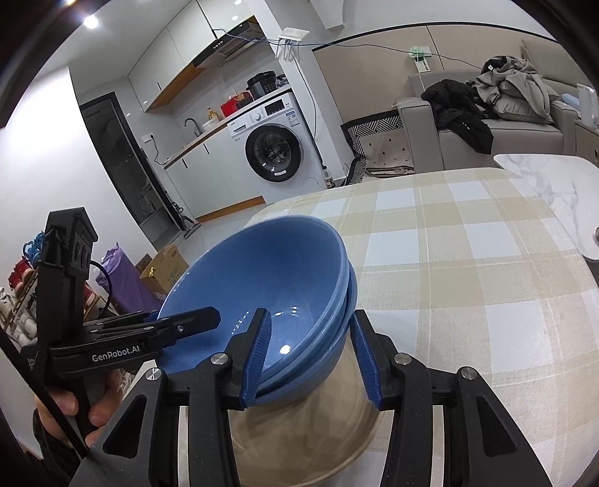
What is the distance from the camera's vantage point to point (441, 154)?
1.20 m

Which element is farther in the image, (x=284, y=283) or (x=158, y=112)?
(x=158, y=112)

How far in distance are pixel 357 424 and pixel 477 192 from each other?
17.87 inches

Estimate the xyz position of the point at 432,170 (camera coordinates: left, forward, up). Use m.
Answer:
(-0.820, 1.304, 0.594)

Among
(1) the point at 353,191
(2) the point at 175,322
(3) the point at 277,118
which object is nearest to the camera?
(2) the point at 175,322

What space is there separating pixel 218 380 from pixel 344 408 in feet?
0.51

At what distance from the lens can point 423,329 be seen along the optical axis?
0.22 meters

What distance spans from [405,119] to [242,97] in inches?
67.65

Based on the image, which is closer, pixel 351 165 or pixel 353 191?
pixel 353 191

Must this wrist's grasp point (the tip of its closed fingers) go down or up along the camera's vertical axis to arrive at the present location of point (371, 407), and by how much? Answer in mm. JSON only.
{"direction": "down", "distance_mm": 93}

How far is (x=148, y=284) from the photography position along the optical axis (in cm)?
133.7

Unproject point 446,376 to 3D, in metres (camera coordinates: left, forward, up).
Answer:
(-0.052, 0.068, -0.045)

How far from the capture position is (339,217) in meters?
0.48

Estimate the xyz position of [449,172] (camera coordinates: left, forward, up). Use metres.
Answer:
(-0.343, 0.462, 0.213)

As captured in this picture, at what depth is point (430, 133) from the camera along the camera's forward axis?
1.14 metres

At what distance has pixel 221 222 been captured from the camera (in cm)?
241.2

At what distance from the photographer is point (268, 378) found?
101 millimetres

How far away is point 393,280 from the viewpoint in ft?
0.98

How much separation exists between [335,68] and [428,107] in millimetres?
1155

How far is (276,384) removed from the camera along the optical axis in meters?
0.10

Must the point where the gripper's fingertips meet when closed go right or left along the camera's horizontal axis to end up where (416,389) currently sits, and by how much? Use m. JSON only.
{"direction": "right", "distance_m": 0.033}

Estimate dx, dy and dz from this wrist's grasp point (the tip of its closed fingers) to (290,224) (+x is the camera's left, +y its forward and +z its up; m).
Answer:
(0.018, 0.071, 0.066)

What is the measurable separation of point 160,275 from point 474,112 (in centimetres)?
242.3

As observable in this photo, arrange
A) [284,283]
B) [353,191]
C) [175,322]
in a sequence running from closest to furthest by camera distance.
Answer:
[175,322], [284,283], [353,191]

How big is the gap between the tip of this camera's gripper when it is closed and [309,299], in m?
0.07

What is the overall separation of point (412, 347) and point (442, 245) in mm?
172

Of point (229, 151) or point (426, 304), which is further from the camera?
point (229, 151)
